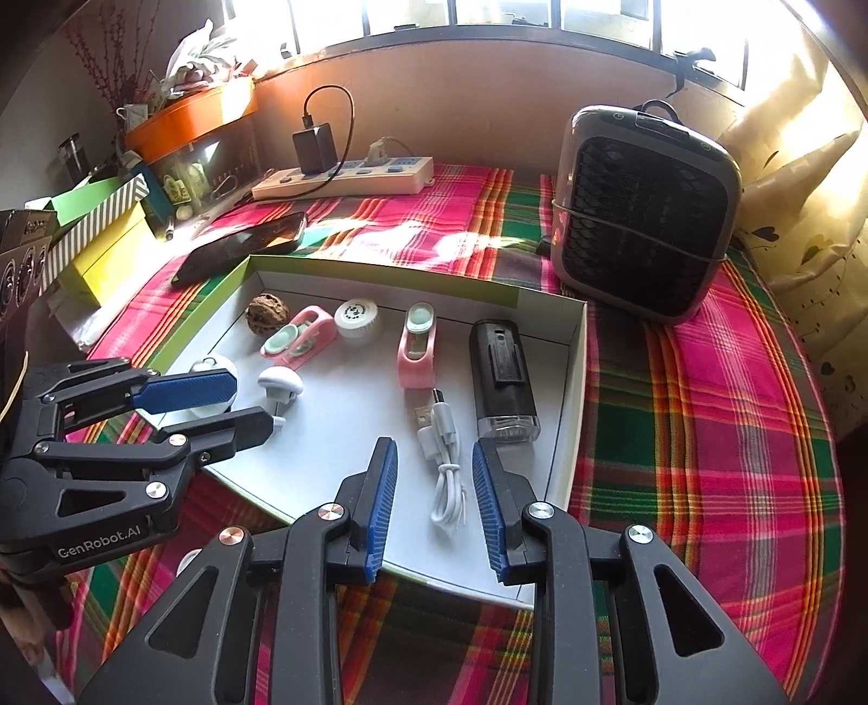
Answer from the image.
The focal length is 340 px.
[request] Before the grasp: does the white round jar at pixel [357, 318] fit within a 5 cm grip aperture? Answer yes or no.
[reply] yes
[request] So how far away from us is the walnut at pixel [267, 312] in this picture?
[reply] The camera sees the walnut at pixel [267, 312] at a depth of 19.3 cm.
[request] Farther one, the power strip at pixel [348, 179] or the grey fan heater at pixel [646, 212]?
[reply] From the camera's viewpoint, the farther of the power strip at pixel [348, 179] and the grey fan heater at pixel [646, 212] is the power strip.
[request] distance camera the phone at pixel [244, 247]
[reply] The z-distance from the camera to the phone at pixel [244, 247] is 28.6 cm.
